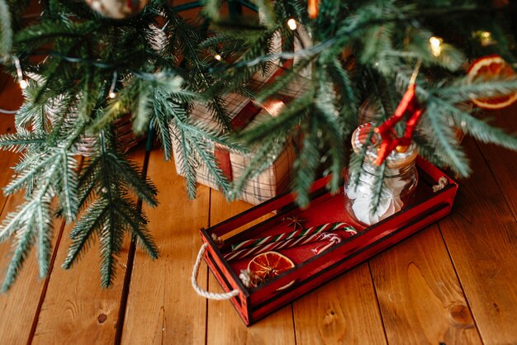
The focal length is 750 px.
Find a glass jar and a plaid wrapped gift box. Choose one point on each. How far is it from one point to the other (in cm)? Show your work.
Glass jar: at (370, 177), depth ~ 105.4 cm
Plaid wrapped gift box: at (238, 159), depth ~ 109.0 cm
Offset in the image plane ~ 18.7 cm
Depth offset = 109.0 - 105.4 = 3.6 cm
Straight-line distance = sqrt(offset in the image plane**2 + depth offset**2) = sqrt(18.7**2 + 3.6**2) = 19.0 cm
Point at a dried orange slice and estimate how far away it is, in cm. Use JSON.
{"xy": [269, 267], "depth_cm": 103.9}
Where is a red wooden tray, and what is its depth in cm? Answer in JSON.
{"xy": [327, 259], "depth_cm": 100.7}
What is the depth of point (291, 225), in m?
1.106
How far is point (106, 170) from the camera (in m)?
0.915
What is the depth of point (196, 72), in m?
0.979
